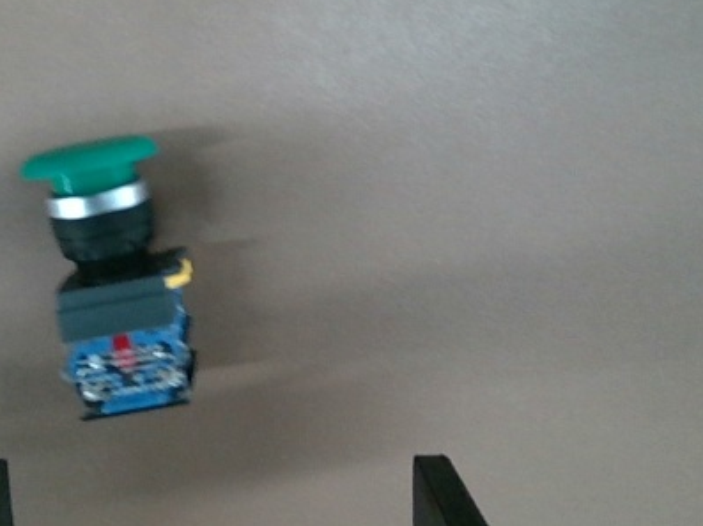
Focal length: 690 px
Which way and how far, horizontally and vertically, to line the fingers up with the button located at (112,280)?
Left 3.1 cm, up 3.7 cm
fingertips to the button located at (112,280), forward component along the gripper's axis only?
4.3 cm
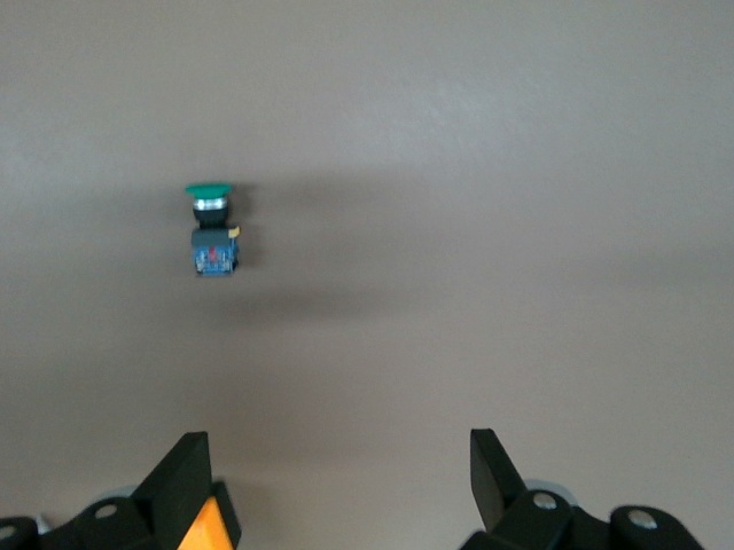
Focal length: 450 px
Which way and how far, horizontally and vertically, to line the fingers up with the button located at (211,236)?
Left 12.5 cm, up 6.8 cm
fingertips to the button located at (211,236), forward component along the gripper's axis only?
23.2 cm
